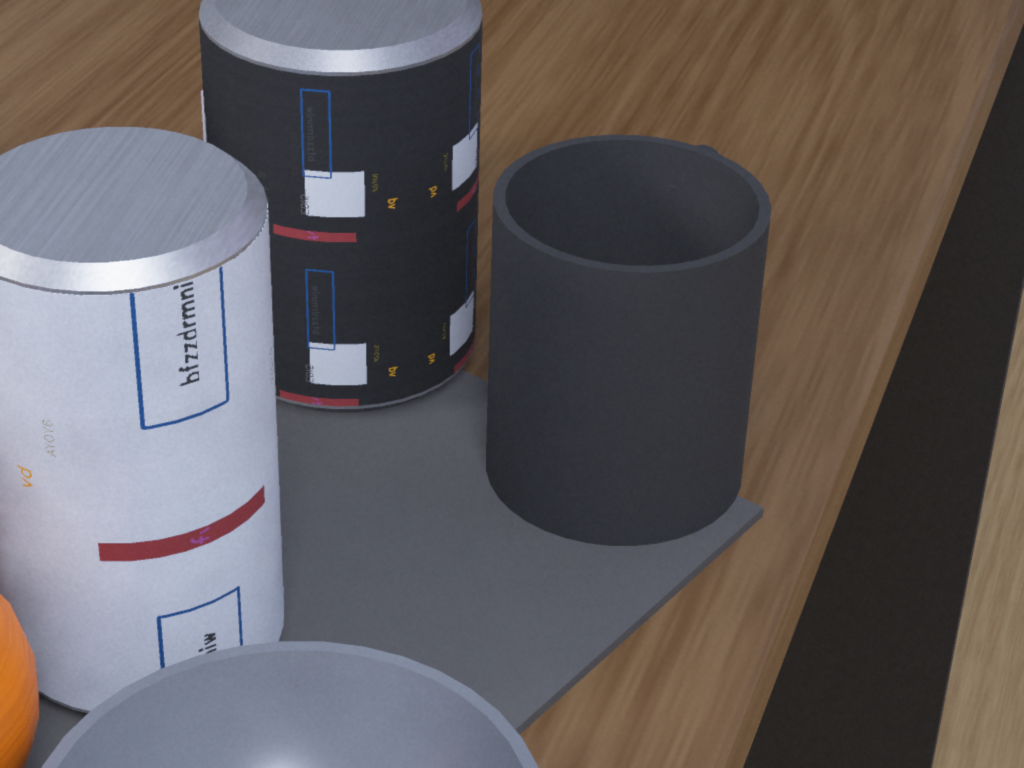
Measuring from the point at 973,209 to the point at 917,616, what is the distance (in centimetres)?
27.6

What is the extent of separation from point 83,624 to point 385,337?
13.9 cm

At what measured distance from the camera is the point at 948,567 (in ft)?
4.131

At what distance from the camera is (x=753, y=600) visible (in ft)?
1.780

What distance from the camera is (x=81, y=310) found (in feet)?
1.408

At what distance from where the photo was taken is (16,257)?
16.95 inches

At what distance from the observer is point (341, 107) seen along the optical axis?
21.34 inches

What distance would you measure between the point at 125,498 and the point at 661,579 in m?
0.150

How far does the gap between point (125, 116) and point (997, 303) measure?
569mm

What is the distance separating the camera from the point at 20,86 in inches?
30.08

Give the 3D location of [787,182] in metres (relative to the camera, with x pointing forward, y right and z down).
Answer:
(0.722, 0.092, -0.067)

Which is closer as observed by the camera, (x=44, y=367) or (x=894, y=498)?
(x=44, y=367)

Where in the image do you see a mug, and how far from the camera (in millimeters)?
(623, 344), 519 millimeters

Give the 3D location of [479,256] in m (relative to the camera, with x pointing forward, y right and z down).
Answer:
(0.677, -0.010, -0.040)

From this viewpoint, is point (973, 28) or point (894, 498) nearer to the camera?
point (973, 28)

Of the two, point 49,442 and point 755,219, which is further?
point 755,219

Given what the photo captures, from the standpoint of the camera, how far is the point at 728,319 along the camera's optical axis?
0.526 metres

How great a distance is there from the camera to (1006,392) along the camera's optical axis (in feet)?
6.808
